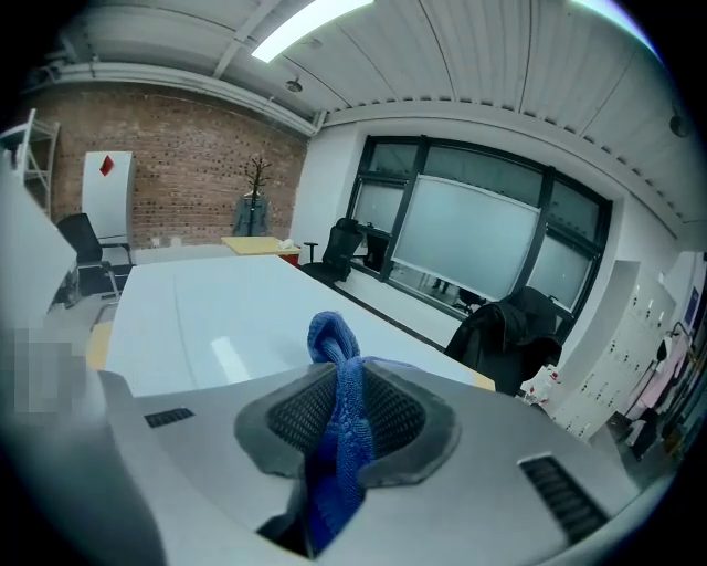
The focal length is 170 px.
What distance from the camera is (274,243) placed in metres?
1.627

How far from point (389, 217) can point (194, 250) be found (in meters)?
3.099

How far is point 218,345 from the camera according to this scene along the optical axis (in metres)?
0.123

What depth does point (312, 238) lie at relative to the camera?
298.1 cm

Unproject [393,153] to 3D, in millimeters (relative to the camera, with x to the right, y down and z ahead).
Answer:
(710, -2074, 2267)

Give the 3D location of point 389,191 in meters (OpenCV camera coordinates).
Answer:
(0.612, -1.390, 2.371)

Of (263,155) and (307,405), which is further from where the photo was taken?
(263,155)

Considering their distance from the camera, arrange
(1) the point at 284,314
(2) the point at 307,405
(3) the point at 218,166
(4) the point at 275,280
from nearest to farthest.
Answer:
(2) the point at 307,405
(1) the point at 284,314
(4) the point at 275,280
(3) the point at 218,166

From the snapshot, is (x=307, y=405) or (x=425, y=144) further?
(x=425, y=144)

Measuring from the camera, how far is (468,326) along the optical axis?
2.057 ft

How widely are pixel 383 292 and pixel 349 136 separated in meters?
2.569

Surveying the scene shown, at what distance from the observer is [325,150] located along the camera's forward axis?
2.521 meters

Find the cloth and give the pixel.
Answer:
(336, 442)

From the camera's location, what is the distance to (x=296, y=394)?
0.071 metres

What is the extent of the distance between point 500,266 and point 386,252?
1585 millimetres

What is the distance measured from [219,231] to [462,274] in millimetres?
3714

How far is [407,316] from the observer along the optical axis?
233.3 cm

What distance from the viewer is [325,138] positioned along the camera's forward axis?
2474 mm
